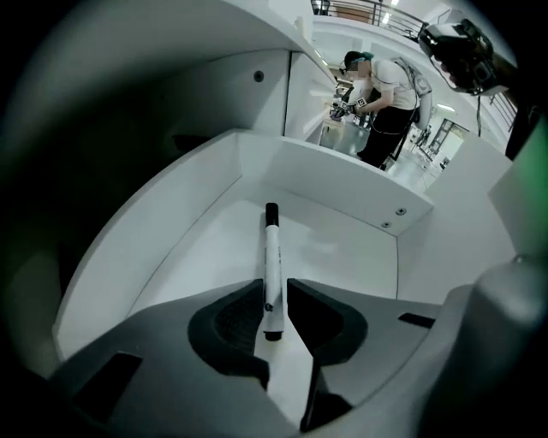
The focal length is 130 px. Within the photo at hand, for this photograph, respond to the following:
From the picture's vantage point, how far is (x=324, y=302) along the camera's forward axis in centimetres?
6.1

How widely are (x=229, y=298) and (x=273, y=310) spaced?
4.7 cm

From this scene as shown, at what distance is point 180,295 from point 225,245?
0.260ft

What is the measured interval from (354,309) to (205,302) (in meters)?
0.08

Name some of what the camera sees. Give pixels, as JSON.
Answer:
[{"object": "marker", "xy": [271, 256]}]

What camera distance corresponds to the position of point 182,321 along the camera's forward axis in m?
0.04

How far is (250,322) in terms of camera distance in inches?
2.96

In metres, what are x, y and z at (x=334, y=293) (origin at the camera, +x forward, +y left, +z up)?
(0.070, -0.038, -0.048)

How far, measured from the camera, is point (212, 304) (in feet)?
0.20

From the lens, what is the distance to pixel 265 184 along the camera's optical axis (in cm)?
20.2

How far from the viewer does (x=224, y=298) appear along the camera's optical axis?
66mm

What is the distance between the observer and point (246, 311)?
0.07 meters

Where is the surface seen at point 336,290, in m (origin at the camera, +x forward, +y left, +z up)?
(0.074, -0.041, -0.048)

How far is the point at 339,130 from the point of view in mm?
1223
